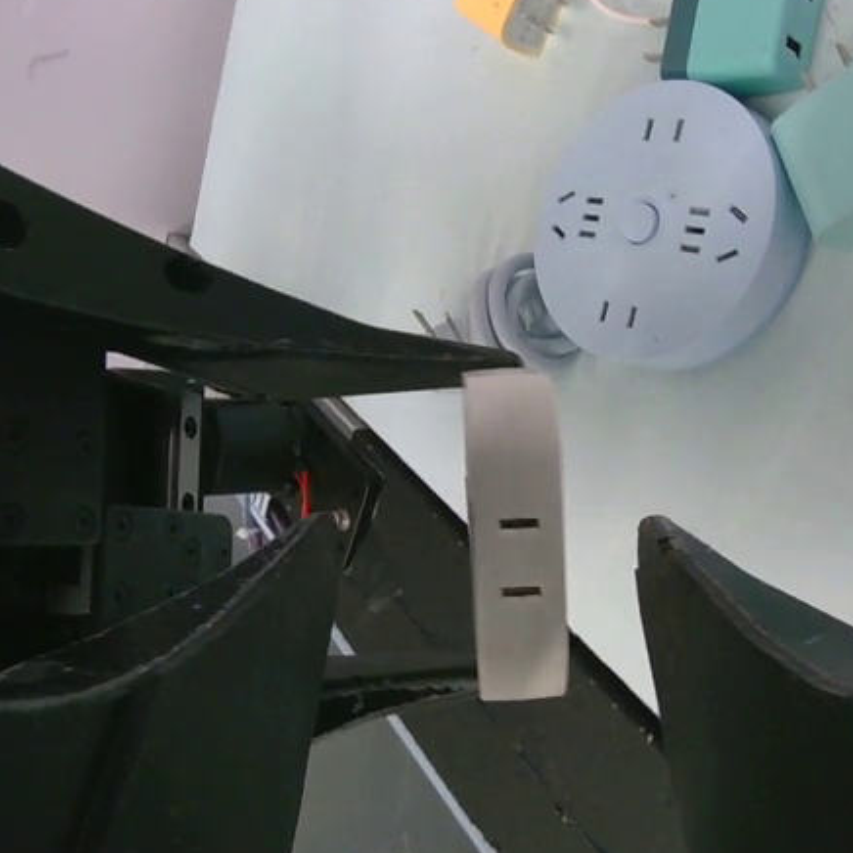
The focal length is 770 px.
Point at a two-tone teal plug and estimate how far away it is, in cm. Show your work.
Position in the image: (742, 34)
Edge pixels: (668, 33), (816, 33)
Apparent span = 816 − 668 = 148 px
Real span ≈ 4.9 cm
Depth = focal length × real span / apparent span = 770 × 4.9 / 148 = 25.5 cm
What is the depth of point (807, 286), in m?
0.259
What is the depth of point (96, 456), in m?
0.156
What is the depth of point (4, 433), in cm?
13.6
